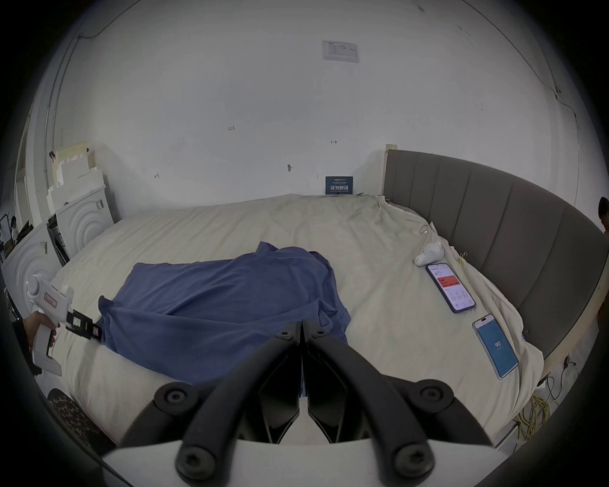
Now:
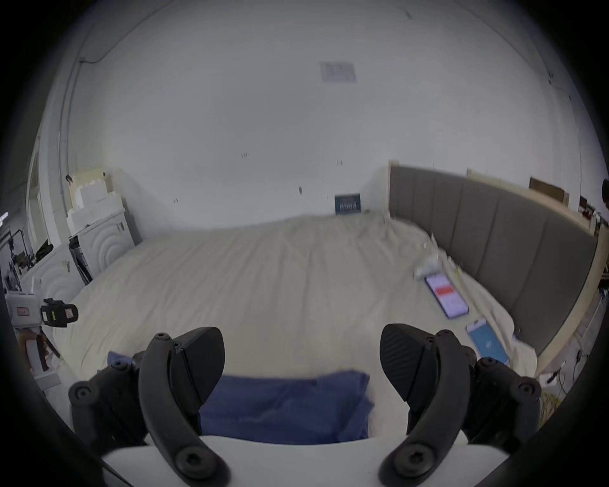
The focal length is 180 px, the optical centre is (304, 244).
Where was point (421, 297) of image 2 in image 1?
[423, 287]
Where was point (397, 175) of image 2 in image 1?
[396, 158]
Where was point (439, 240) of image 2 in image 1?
[439, 229]
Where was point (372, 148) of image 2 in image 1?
[369, 130]
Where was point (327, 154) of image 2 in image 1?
[321, 132]
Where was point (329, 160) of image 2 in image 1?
[323, 138]
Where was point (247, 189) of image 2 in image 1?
[233, 164]
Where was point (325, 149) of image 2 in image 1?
[320, 126]
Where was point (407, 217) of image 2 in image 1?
[403, 202]
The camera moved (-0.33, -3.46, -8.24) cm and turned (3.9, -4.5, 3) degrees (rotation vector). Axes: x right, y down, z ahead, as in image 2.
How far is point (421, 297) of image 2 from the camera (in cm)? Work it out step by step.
In image 1: (423, 287)
Lens distortion: too large to triangulate
Depth ≈ 41.6 cm
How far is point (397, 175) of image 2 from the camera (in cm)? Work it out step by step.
In image 1: (396, 158)
Lens distortion: too large to triangulate
Depth ≈ 90.1 cm
